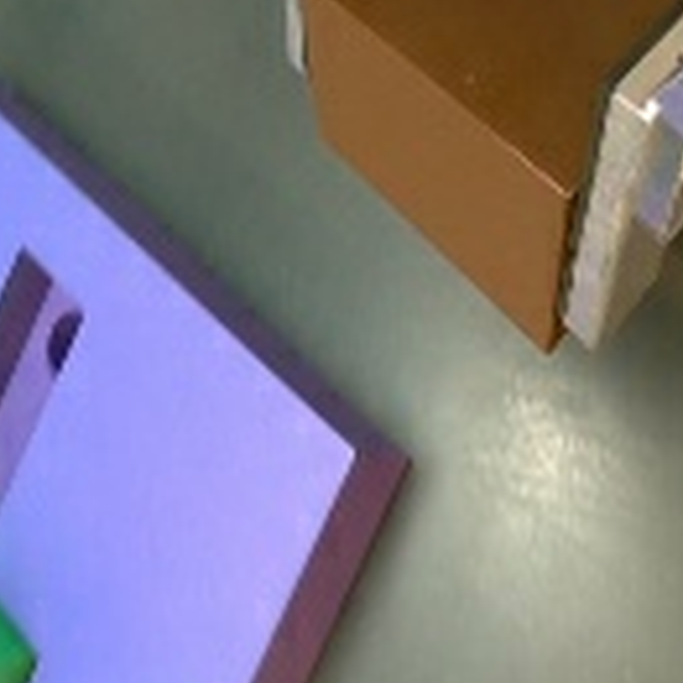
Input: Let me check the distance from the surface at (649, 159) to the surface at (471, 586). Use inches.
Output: Roughly 7 in
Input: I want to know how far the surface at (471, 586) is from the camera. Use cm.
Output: Roughly 27 cm
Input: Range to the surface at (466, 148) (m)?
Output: Roughly 0.14 m
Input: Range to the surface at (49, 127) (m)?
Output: Roughly 0.35 m
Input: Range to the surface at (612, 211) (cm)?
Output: Roughly 12 cm
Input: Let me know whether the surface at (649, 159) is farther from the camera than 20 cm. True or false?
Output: False
